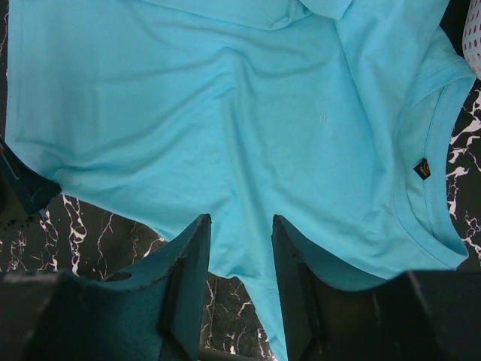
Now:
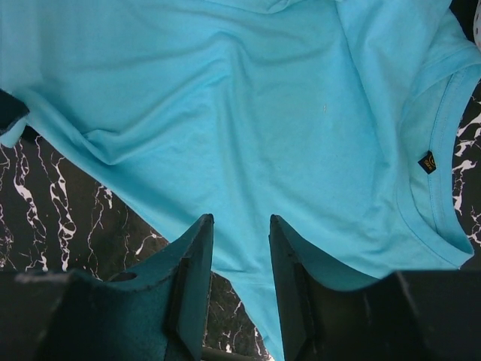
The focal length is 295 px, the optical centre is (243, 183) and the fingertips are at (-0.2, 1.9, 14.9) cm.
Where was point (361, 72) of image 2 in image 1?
[358, 84]
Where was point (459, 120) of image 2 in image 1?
[452, 129]
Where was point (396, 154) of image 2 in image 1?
[392, 161]
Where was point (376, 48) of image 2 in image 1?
[372, 62]
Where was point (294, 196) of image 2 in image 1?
[297, 201]
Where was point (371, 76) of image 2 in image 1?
[368, 88]
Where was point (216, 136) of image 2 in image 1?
[223, 145]
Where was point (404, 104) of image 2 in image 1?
[399, 114]
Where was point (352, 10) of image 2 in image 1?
[349, 27]
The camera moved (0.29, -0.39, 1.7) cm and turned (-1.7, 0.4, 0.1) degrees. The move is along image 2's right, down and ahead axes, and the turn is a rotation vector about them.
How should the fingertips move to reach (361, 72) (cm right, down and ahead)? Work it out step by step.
In image 1: (358, 84)
Lens distortion: small
Corrected for the turn = (358, 84) rotated by (1.7, -0.4, -0.1) degrees = (357, 74)
Shift in x = 357 - 361 = -4 px, too small to triangulate
Estimated depth ~ 26.4 cm
Right of the camera = (x - centre x) * depth / focal length = (361 - 243) * 26.4 / 295 = 10.6 cm
Down from the camera = (y - centre y) * depth / focal length = (72 - 183) * 26.4 / 295 = -9.9 cm
From the fingertips = (right, down, depth) - fingertips = (10.6, -9.9, 26.4) - (-0.2, 1.9, 14.9) = (10.8, -11.8, 11.5) cm
Between the fingers? no
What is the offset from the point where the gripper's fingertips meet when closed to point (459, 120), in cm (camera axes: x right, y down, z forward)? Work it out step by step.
In image 1: (452, 129)
Lens distortion: small
Corrected for the turn = (452, 129) rotated by (1.7, -0.4, -0.1) degrees = (450, 120)
Shift in x = 450 - 459 = -9 px, too small to triangulate
Estimated depth ~ 28.0 cm
Right of the camera ~ 20.8 cm
Down from the camera ~ -6.1 cm
From the fingertips = (right, down, depth) - fingertips = (20.8, -6.1, 28.0) - (-0.2, 1.9, 14.9) = (21.0, -8.0, 13.1) cm
Between the fingers? no
